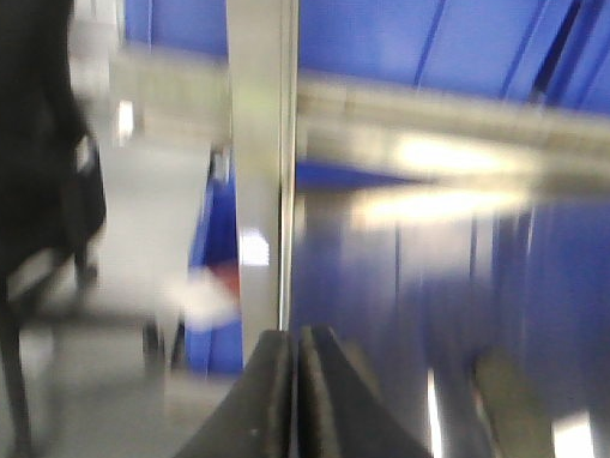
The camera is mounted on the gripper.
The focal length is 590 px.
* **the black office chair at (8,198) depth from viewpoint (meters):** 0.975
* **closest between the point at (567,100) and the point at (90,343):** point at (567,100)
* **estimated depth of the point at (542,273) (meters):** 0.519
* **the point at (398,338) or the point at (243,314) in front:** point at (398,338)
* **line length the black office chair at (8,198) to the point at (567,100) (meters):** 0.842
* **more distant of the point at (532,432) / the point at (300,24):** point at (300,24)
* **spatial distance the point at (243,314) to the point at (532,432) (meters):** 0.436
